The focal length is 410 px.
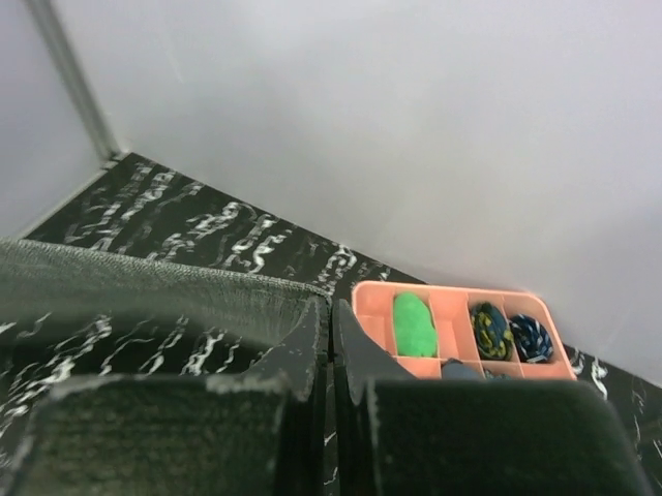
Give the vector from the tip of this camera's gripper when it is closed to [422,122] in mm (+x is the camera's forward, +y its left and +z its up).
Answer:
(354, -111, 182)

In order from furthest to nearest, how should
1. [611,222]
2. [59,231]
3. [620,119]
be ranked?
[59,231] > [611,222] > [620,119]

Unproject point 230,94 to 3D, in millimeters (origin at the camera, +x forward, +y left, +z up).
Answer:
(607, 158, 238)

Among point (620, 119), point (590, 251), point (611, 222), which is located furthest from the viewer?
point (590, 251)

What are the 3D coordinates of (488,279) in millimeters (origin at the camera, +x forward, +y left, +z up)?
(663, -252, -44)

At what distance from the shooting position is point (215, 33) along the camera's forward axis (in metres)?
0.537

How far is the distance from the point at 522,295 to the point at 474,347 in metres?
0.133

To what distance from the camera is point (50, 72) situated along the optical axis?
685mm

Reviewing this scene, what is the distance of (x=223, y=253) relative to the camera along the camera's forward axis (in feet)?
2.375

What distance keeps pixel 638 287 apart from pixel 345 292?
42.7 centimetres

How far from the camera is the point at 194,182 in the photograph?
81.7 cm

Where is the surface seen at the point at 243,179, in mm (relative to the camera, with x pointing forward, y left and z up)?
(750, 170, 136)

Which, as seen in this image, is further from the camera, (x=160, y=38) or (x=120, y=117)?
(x=120, y=117)

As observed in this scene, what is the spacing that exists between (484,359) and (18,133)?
33.29 inches

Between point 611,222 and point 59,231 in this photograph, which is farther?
point 59,231

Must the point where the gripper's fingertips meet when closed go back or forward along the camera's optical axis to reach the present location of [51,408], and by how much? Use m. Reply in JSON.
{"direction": "back", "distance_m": 0.116}

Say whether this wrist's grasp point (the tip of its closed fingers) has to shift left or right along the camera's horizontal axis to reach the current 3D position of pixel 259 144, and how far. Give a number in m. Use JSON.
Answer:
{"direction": "left", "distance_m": 0.123}

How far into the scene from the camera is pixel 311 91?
540 millimetres

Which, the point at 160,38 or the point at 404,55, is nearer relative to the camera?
the point at 404,55

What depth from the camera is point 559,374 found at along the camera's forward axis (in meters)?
0.565

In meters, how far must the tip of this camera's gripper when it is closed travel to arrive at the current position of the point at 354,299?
0.460

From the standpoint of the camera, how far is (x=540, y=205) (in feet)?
1.699

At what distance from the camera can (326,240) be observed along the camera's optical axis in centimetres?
76.8

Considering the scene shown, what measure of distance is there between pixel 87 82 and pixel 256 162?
0.353m

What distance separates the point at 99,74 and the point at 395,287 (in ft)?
2.076

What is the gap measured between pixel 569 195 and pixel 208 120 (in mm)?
551

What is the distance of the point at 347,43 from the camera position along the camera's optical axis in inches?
18.49
